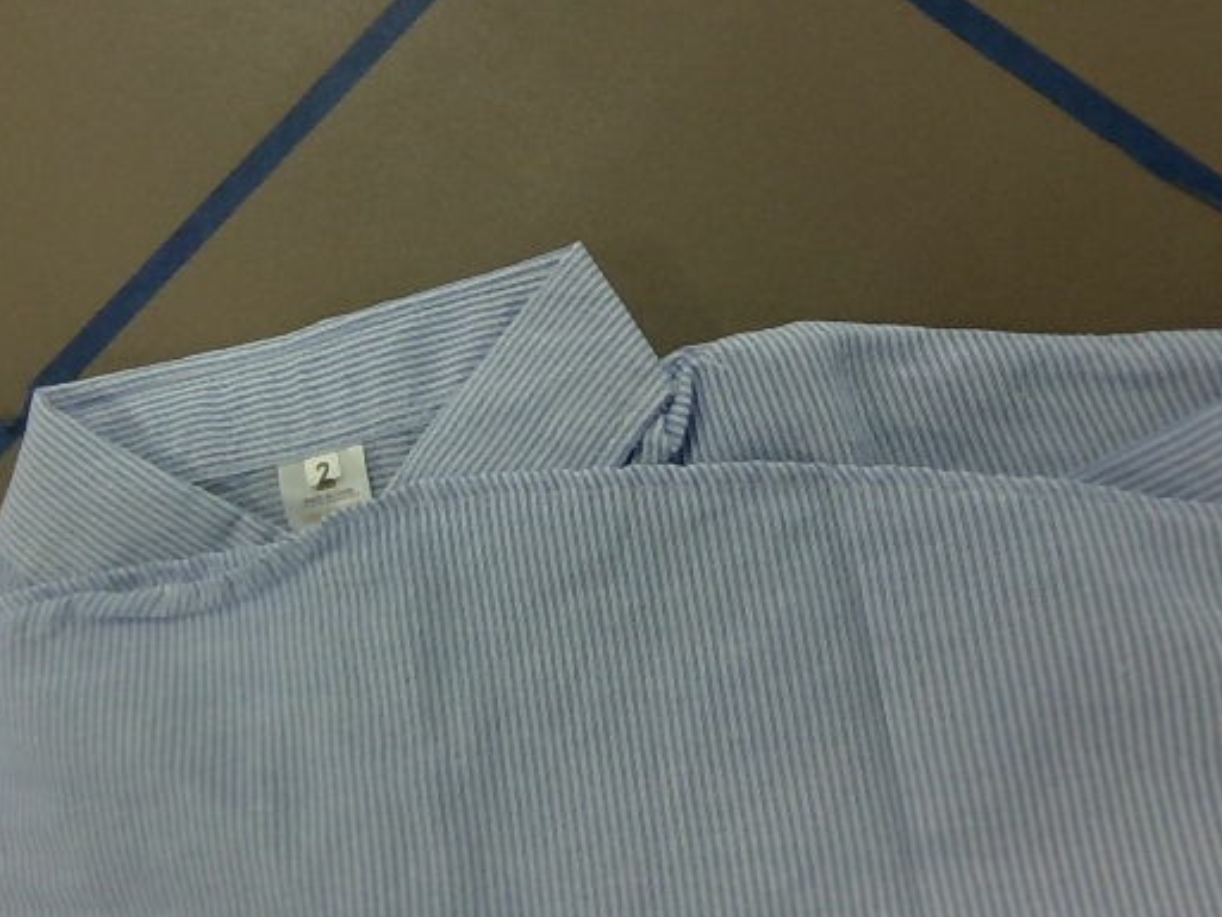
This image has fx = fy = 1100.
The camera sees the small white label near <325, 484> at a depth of 30 centimetres.
